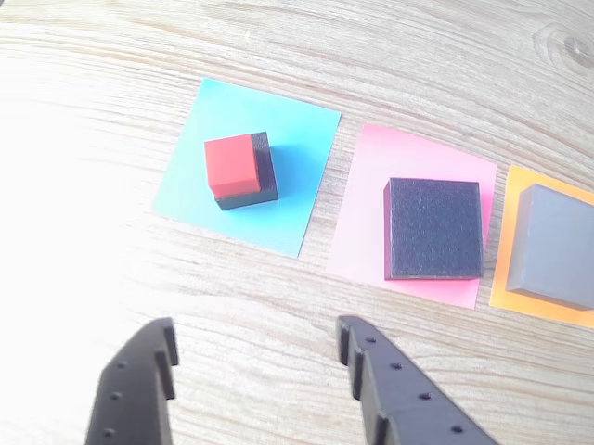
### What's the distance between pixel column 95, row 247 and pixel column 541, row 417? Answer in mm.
531 millimeters.

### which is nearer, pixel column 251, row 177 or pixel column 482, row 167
Pixel column 251, row 177.

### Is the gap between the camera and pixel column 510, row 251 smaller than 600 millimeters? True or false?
True.

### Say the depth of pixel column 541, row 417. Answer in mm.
237 millimeters.

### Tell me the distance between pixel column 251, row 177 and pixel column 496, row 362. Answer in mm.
333 millimeters.

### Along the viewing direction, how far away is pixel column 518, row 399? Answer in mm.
241 millimeters.

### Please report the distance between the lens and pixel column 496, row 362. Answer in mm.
247 millimeters.

